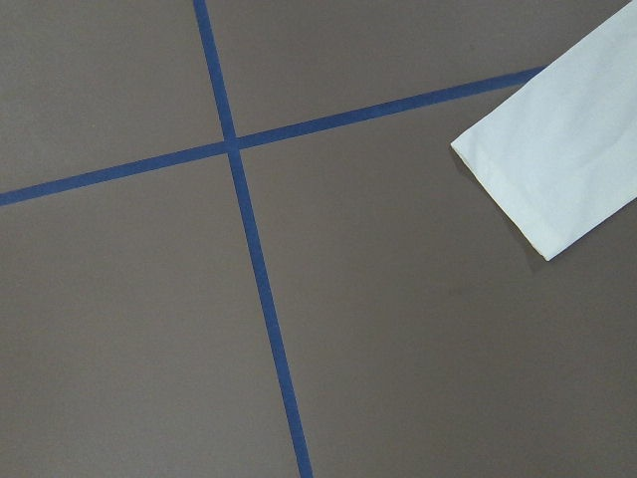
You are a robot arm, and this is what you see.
Depth reading at the surface at <33, 432>? Measure in inches.
14.7 in

I'd like to know the distance between the surface at <215, 171> and the surface at <527, 22>. Measure in inches.
10.9 in

Is the camera more than 7 in away from the surface at <484, 250>? Write 1 for yes and 0 for no.
1

Can you tell how far the surface at <215, 171> is from the camera? Measure in inches.
14.7 in

how far the surface at <484, 250> from the surface at <529, 254>
Measure in inches.
1.4 in

Distance of the surface at <290, 315> from the lens? Measure in inches.
14.6 in

